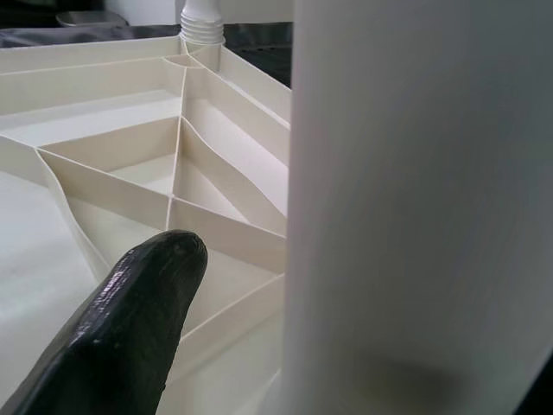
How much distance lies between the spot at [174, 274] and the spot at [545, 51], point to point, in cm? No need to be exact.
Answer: ~7 centimetres
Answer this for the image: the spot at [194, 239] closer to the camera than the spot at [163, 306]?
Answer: no
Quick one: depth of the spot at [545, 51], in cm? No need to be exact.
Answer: ~4 centimetres
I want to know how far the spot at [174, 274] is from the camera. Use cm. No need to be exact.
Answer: ~8 centimetres
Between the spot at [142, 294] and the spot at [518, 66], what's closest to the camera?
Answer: the spot at [518, 66]
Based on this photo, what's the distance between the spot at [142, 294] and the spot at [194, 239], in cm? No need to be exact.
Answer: ~3 centimetres
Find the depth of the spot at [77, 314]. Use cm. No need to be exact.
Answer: ~6 centimetres
